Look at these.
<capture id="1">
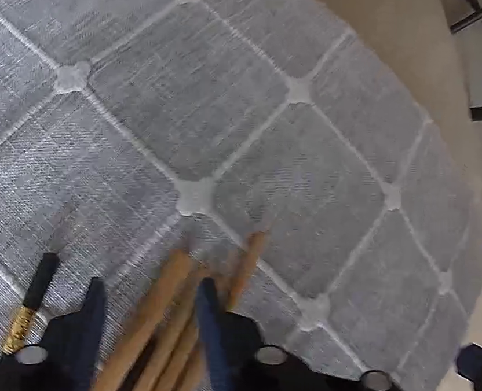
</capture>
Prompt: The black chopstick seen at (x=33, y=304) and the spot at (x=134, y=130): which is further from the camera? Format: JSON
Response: {"value": "spot at (x=134, y=130)"}

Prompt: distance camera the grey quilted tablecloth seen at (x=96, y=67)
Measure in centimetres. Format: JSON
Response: {"value_cm": 13.1}

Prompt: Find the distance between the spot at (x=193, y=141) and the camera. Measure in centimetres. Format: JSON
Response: {"value_cm": 14.1}

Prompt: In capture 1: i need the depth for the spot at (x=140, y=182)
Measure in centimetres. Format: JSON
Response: {"value_cm": 13.1}

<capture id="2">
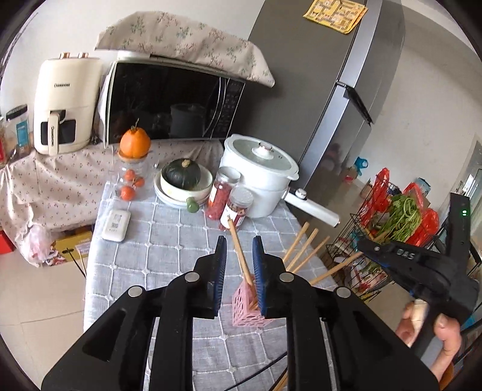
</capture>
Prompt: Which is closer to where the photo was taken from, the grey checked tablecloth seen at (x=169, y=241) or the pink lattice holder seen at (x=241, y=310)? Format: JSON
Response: {"value": "pink lattice holder"}

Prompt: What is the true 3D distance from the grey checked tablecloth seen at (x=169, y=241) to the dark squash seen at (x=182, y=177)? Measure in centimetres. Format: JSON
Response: {"value_cm": 16.9}

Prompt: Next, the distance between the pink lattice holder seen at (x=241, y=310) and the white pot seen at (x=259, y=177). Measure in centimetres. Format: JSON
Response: {"value_cm": 31.8}

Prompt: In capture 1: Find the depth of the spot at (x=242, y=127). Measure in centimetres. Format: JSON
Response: {"value_cm": 15.0}

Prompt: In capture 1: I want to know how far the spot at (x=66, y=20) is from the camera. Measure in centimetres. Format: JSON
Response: {"value_cm": 13.0}

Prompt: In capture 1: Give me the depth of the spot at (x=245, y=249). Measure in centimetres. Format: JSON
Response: {"value_cm": 14.1}

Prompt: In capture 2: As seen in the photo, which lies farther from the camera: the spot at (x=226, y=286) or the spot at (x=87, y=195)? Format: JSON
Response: {"value": "spot at (x=87, y=195)"}

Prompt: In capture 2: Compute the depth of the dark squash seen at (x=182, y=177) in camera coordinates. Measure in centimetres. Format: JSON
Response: {"value_cm": 47.5}

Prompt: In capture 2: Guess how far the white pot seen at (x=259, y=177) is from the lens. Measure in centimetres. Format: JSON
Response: {"value_cm": 47.5}

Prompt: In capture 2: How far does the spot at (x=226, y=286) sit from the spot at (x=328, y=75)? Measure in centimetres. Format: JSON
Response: {"value_cm": 75.1}

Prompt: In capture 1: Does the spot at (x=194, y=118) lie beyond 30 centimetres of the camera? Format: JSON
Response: {"value": false}

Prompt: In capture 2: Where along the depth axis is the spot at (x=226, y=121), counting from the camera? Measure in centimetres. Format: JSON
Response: {"value_cm": 65.8}

